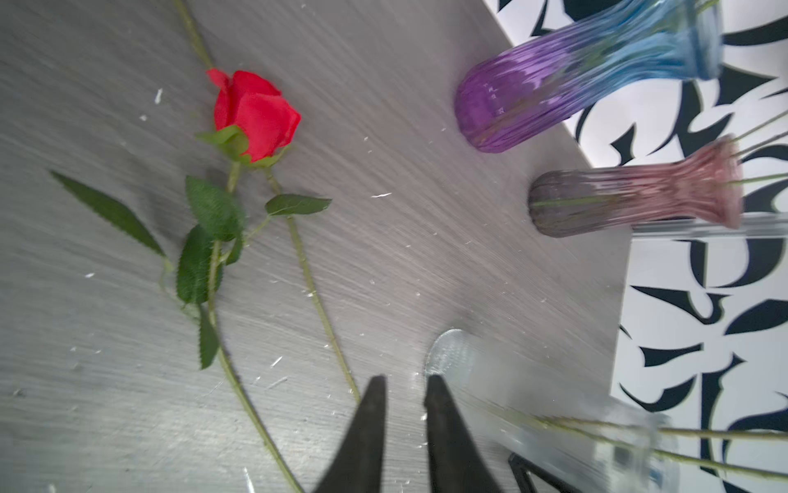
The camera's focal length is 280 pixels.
1. quick check: gripper to the left of the green leaf at column 105, row 206?
No
2. Which horizontal direction in the frame leads the green leaf at column 105, row 206 to the thin green flower stem at column 269, row 173?
Right
3. Suppose the gripper extends 24cm forward. Do the fingertips end up short of the point level with the thin green flower stem at column 269, row 173?
No
